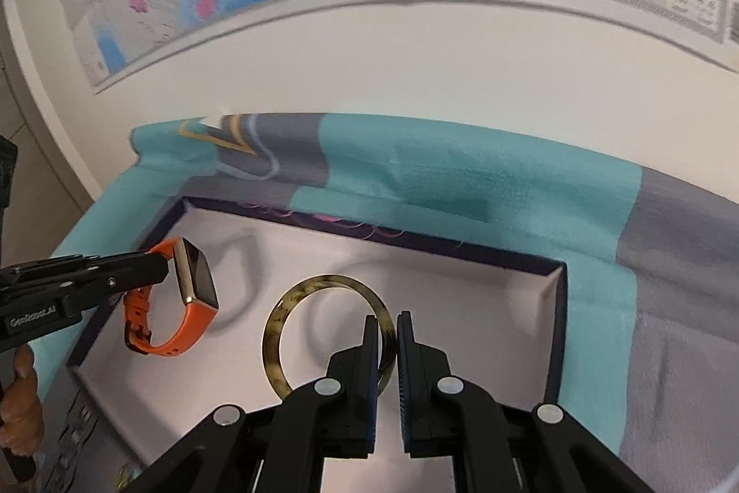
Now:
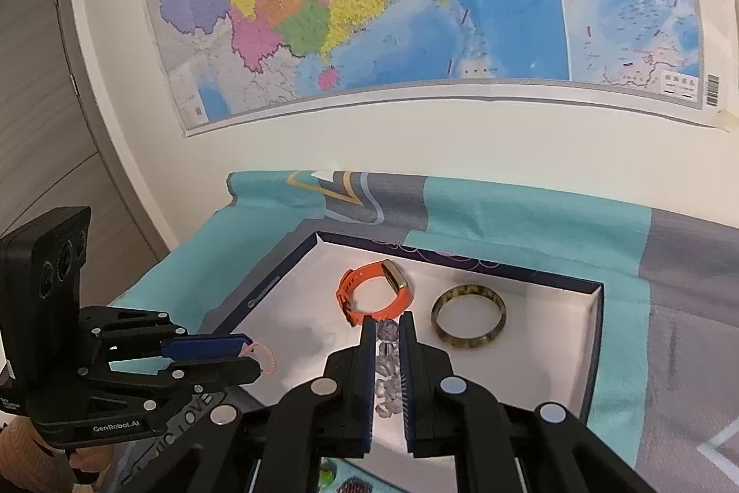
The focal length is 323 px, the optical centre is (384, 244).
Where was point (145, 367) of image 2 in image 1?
[43, 374]
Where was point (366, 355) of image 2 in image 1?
on the gripper
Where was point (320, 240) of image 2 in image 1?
[190, 205]
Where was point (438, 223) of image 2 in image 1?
[343, 175]
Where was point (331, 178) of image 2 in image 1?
[218, 125]
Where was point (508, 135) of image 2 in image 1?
[433, 52]
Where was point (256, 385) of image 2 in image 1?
[122, 403]
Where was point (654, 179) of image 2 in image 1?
[649, 128]
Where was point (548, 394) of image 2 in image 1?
hidden
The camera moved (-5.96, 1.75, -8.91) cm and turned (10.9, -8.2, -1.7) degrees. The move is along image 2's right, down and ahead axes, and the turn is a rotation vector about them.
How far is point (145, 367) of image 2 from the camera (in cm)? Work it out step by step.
In image 1: (43, 374)
Lens distortion: too large to triangulate
Estimated depth ≈ 27.7 cm
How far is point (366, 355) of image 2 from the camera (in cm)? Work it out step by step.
In image 1: it moves with the camera, so can't triangulate
Estimated depth ≈ 9.4 cm
